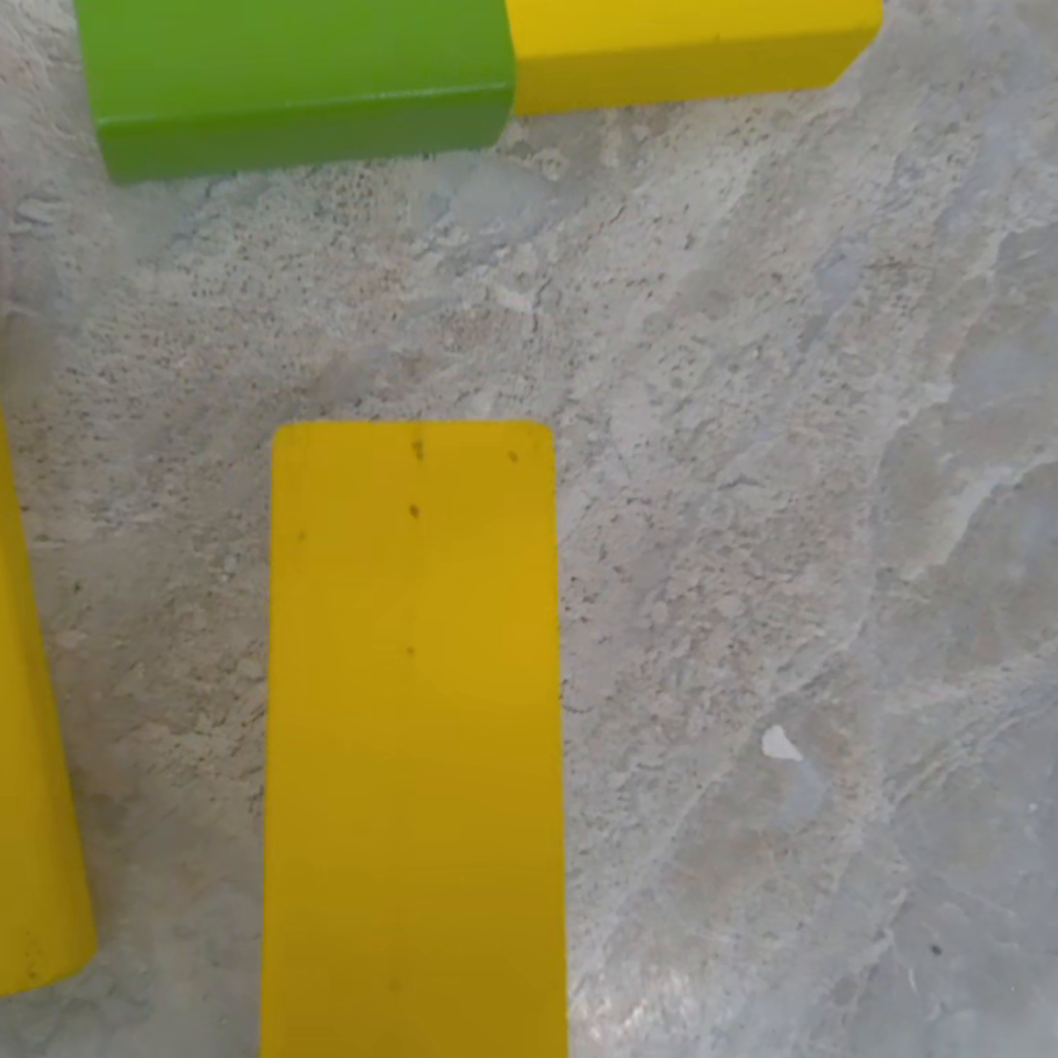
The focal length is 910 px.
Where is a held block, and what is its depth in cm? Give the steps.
Location: (415, 781)
Opposite edges: (264, 924), (565, 924)
Size in the image = 565 - 264 = 301 px
Physical size: about 2.9 cm
Depth = focal length * physical size / size in the image = 910 * 2.9 / 301 = 8.8 cm
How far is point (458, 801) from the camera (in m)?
0.091
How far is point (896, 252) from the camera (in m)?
0.155
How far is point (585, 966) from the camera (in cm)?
14.9
